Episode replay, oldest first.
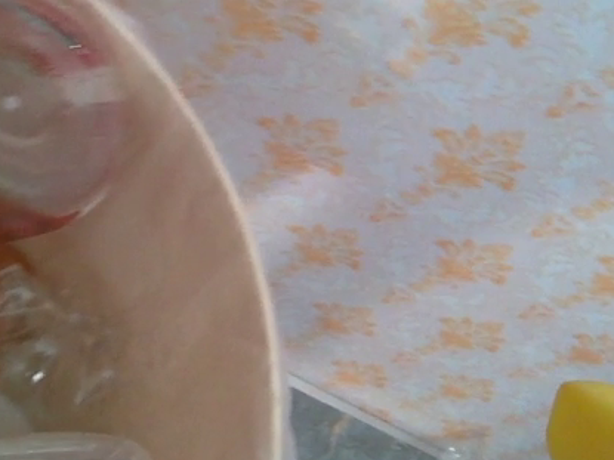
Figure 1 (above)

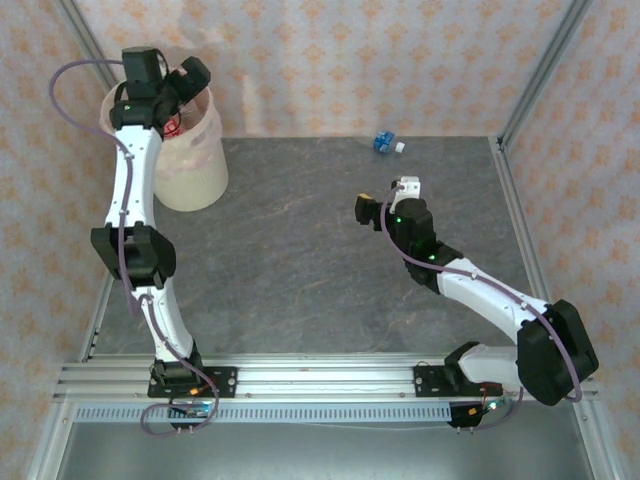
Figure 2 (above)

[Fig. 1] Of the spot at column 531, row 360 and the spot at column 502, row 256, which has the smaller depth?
Of the spot at column 531, row 360 and the spot at column 502, row 256, the lower depth value goes to the spot at column 502, row 256.
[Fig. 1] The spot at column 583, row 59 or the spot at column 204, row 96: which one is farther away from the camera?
Of the spot at column 583, row 59 and the spot at column 204, row 96, the one farther from the camera is the spot at column 204, row 96.
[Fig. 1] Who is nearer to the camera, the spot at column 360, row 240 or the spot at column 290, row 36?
From the camera's viewpoint, the closer of the spot at column 360, row 240 and the spot at column 290, row 36 is the spot at column 290, row 36.
